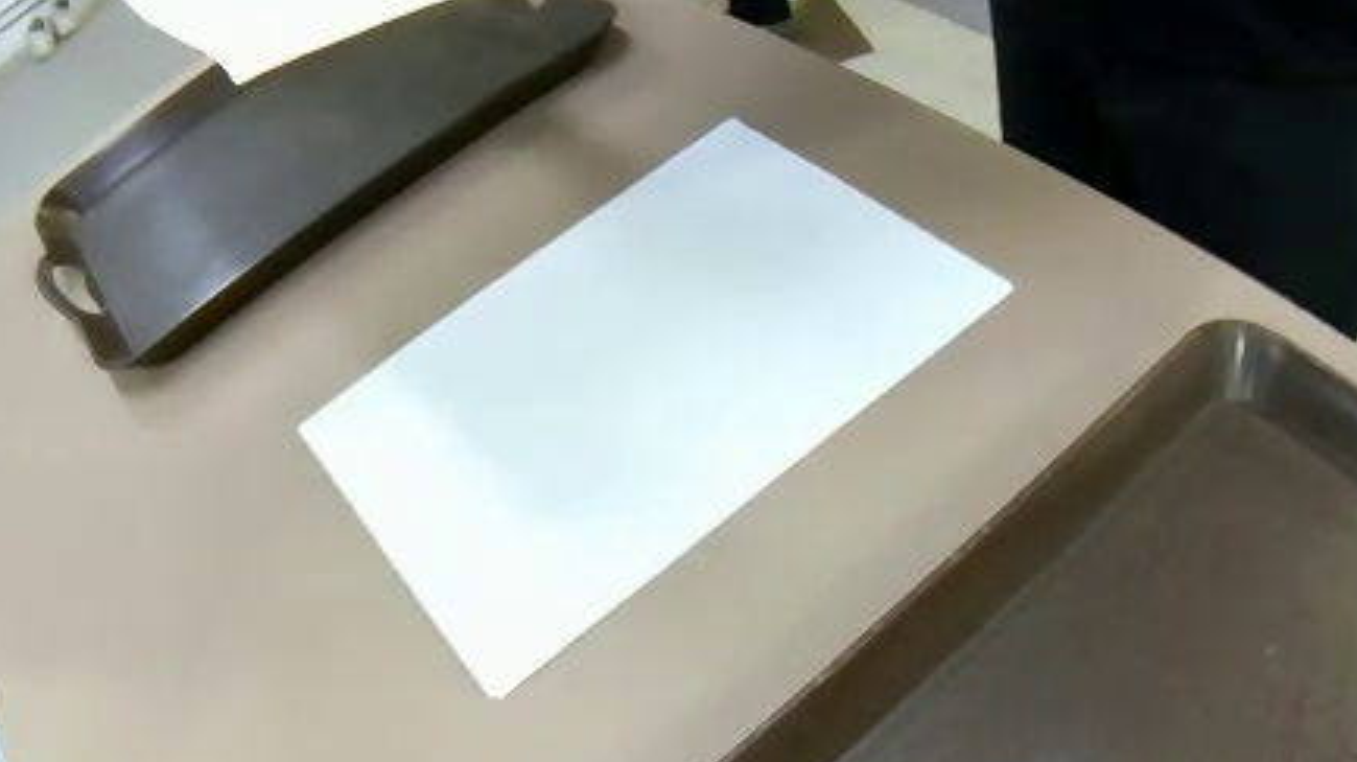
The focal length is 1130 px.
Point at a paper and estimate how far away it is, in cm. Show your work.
Pixel: (603, 406)
Opposite edges: (396, 565), (868, 201)
Size in the image = sqrt((868 - 396)**2 + (565 - 201)**2) = 596 px
Actual size ~ 29.4 cm
Distance from the camera = focal length * actual size / size in the image = 1130 * 29.4 / 596 = 55.7 cm
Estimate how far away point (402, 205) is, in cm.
65.2
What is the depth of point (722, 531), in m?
0.468
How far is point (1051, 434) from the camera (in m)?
0.455
